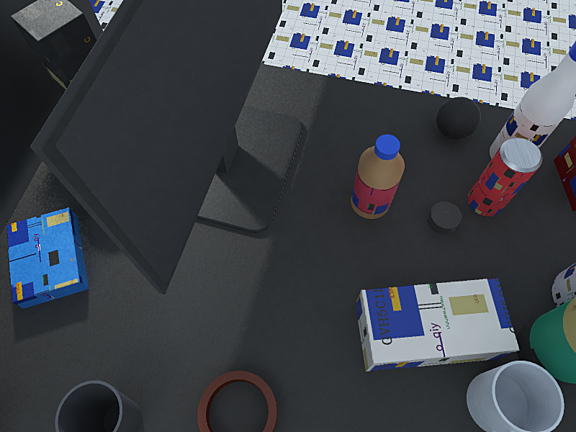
- farther one between the point at x=342, y=58 and the box at x=46, y=258: The point at x=342, y=58.
- straight-line distance the point at x=342, y=58 to the box at x=46, y=258: 160.3 cm.
- distance from camera to the bottle at x=377, y=178: 61.0 cm.
- which farther the ball at x=459, y=118 vs the point at x=288, y=16: The point at x=288, y=16.
- viewer distance to the point at x=544, y=320: 56.4 cm.
- the point at x=308, y=63 range from camera: 196.0 cm.
- depth at the point at x=333, y=288: 66.1 cm.
- depth reading for the point at x=507, y=179: 61.1 cm.
